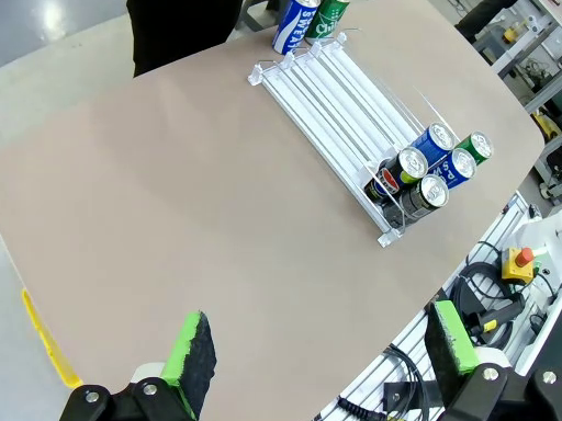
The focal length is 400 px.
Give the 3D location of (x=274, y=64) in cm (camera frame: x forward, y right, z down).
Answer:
(70.3, -1.2, -27.1)

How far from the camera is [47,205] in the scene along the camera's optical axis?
505 mm

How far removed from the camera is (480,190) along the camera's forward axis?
772 millimetres

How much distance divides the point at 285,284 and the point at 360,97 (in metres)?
0.401

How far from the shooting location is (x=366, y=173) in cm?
67.6

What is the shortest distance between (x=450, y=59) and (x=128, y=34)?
150.8 cm

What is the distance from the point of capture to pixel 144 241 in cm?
53.3

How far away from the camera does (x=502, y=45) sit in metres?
2.128

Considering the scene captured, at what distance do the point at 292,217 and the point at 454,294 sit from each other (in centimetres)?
46.0

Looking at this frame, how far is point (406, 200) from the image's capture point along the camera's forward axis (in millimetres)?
585

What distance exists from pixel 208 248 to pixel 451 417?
50.1 centimetres

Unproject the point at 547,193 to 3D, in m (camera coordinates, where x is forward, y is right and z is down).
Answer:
(2.207, 1.744, -0.106)

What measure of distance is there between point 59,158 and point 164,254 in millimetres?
220

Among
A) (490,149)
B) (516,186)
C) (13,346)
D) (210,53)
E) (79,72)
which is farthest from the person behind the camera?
(79,72)

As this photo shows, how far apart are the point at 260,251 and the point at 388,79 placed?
48.3 centimetres

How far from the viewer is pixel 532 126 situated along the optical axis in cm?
94.6

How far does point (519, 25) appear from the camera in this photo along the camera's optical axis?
6.882 ft

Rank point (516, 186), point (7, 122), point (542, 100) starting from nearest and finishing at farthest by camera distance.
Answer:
1. point (516, 186)
2. point (7, 122)
3. point (542, 100)

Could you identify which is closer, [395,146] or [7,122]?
[395,146]

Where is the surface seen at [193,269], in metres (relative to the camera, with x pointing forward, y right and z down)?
(0.541, -0.121, 0.082)

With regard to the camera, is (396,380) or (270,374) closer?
(270,374)

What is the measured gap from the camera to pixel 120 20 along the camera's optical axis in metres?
1.738
